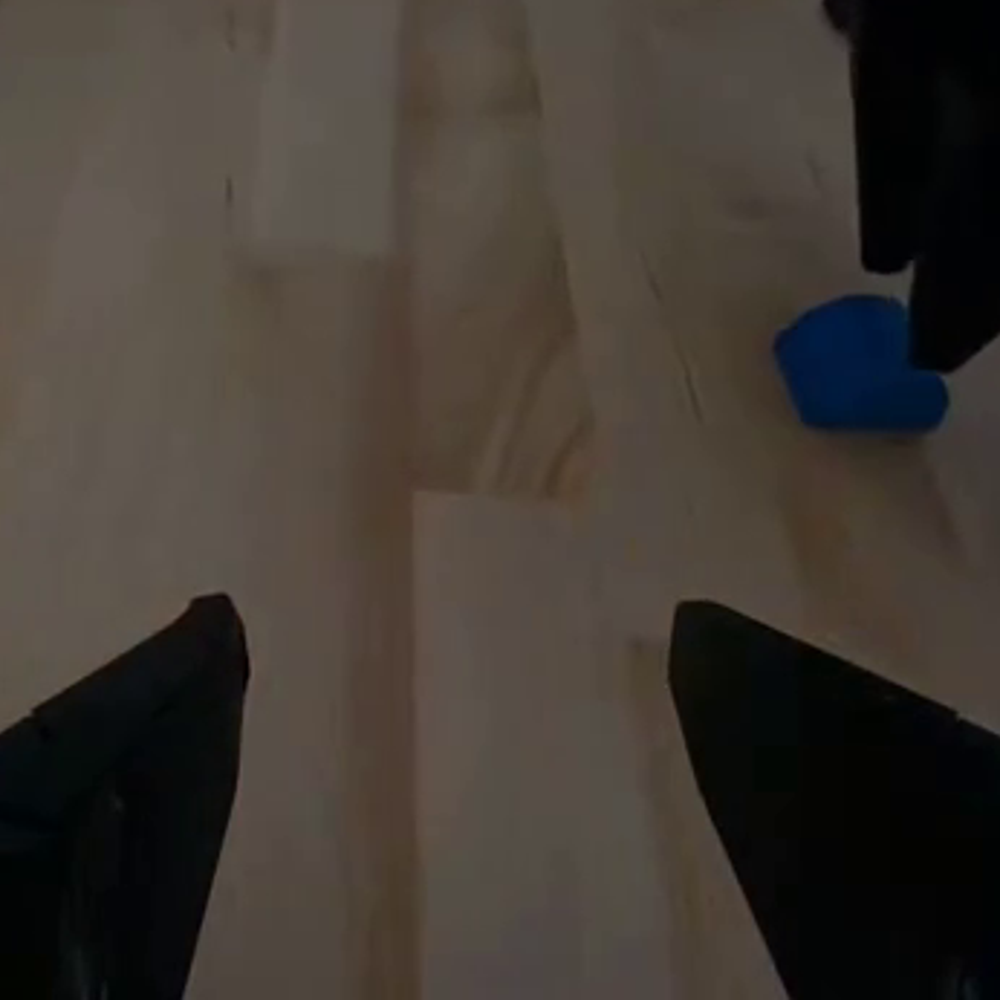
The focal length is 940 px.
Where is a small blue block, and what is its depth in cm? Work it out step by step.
Position in the image: (859, 391)
Edges: (829, 302), (885, 432)
Apparent size = √((885 − 829)² + (432 − 302)²) = 142 px
Physical size ≈ 3.7 cm
Depth = focal length × physical size / apparent size = 940 × 3.7 / 142 = 24.5 cm
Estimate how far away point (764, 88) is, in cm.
34.0
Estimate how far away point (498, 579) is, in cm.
20.5
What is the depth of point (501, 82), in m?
0.32
